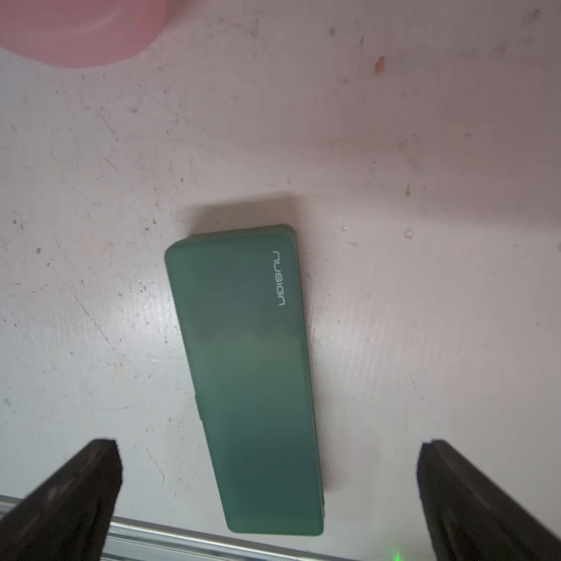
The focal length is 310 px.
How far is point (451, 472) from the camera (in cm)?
7.9
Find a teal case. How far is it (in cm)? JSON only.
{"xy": [234, 275], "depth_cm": 16.0}
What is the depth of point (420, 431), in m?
0.206
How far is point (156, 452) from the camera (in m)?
0.239
